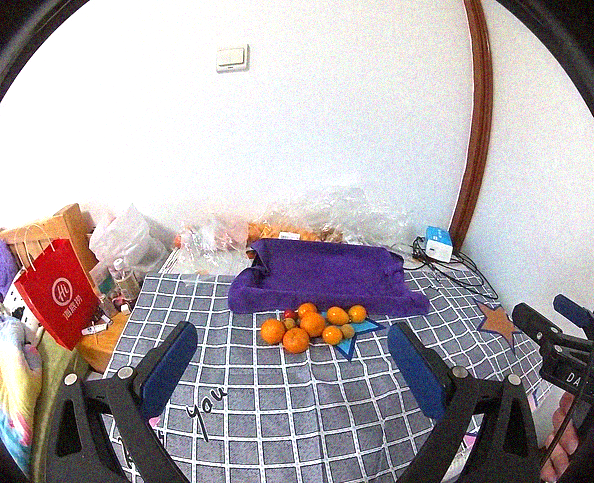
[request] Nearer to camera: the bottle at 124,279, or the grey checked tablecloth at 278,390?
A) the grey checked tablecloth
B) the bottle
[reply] A)
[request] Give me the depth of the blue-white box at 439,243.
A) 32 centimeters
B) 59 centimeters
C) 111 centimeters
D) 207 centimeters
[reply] B)
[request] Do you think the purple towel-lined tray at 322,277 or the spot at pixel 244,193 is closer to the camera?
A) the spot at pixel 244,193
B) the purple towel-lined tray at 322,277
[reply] B)
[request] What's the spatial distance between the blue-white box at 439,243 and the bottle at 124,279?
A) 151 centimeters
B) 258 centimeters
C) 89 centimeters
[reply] C)
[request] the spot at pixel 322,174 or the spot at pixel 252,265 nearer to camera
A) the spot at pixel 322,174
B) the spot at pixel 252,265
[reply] B)
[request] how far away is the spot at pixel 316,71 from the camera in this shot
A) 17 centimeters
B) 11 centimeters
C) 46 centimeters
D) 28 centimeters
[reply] C)
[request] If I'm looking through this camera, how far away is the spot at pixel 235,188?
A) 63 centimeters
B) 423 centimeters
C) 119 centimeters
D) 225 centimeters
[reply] A)
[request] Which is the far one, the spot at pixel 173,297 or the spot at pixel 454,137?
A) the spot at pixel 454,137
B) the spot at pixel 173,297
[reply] A)
